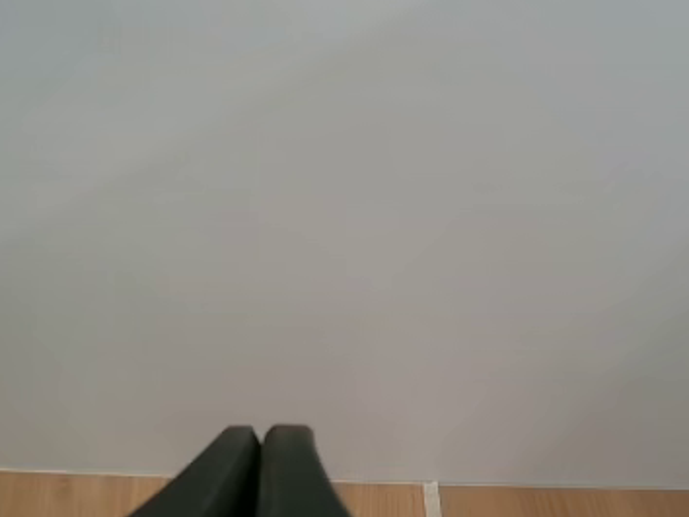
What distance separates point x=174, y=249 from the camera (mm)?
421 mm
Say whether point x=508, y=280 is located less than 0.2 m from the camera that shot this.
nope
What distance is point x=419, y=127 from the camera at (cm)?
37.2 cm
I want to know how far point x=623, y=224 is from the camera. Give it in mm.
419 mm
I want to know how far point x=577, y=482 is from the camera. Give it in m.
0.600 m
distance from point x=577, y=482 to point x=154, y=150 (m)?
0.428 m
